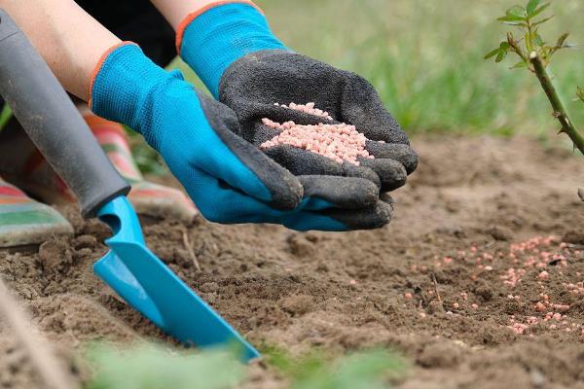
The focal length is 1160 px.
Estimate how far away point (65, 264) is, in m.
0.882
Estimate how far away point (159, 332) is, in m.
0.764
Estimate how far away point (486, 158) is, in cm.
126.0
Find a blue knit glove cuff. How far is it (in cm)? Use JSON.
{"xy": [127, 86], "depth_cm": 84.4}
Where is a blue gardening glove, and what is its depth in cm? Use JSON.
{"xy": [219, 152], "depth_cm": 78.6}
